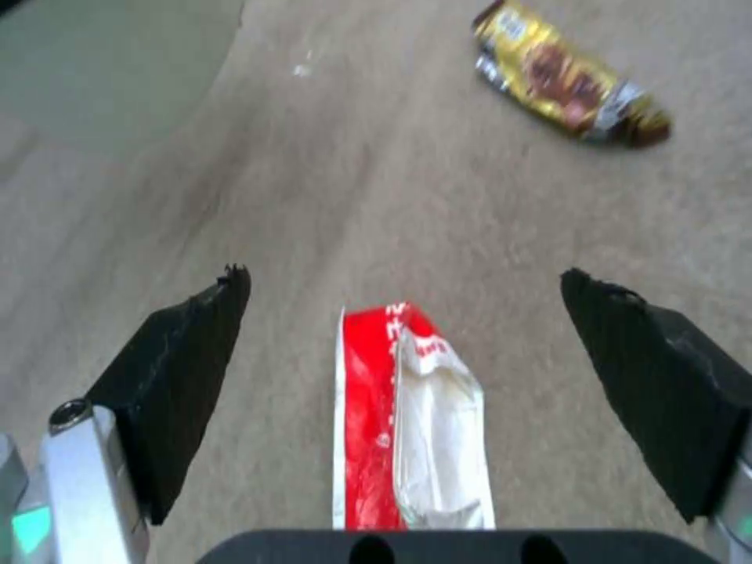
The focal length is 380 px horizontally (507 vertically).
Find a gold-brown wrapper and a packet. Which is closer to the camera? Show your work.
Gold-brown wrapper: pixel (568, 78), depth ≈ 35.6 cm
Packet: pixel (407, 423), depth ≈ 22.5 cm
Comparison: 22.5 < 35.6
Closer: packet
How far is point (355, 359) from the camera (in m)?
0.270
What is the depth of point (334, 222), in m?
0.357
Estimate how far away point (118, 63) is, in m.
0.567
